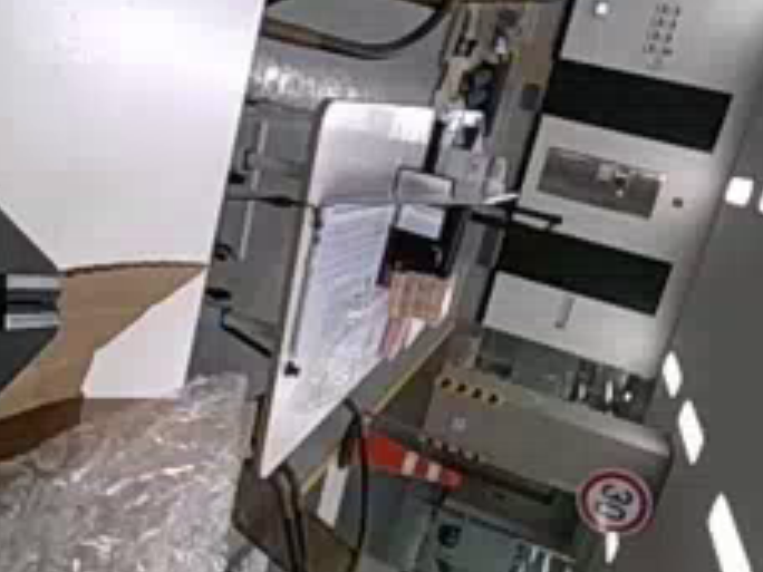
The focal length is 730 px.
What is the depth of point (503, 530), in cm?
1105.5
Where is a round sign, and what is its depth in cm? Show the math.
Position in the image: (617, 496)
Edges: (577, 501), (650, 501)
Apparent span = 650 - 577 = 73 px
Real span ~ 45.5 cm
Distance = focal length * real span / apparent span = 730 * 45.5 / 73 = 455.0 cm
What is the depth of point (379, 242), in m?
1.33
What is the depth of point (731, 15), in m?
8.54
